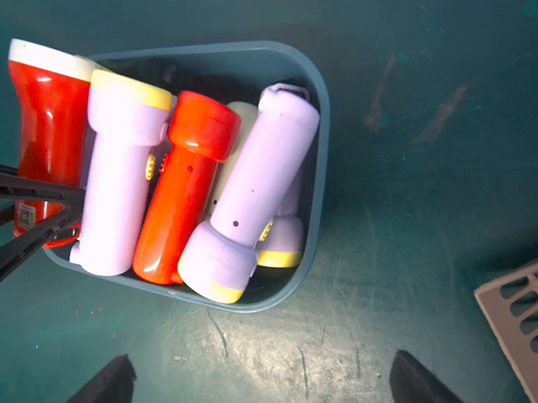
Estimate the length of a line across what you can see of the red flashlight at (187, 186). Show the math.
Physical size ≈ 12.0 cm
Edges: (161, 284), (212, 99)
Size in the image = √((212 - 161)² + (284 - 99)²) = 192 px
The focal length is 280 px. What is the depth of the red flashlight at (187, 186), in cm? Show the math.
Distance = focal length × physical size / size in the image = 280 × 12.0 / 192 = 17.5 cm
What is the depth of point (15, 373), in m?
0.333
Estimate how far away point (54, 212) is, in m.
0.181
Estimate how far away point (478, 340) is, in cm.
19.0
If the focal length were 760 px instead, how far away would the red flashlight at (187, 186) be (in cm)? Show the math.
Distance = focal length × physical size / size in the image = 760 × 12.0 / 192 = 47.5 cm
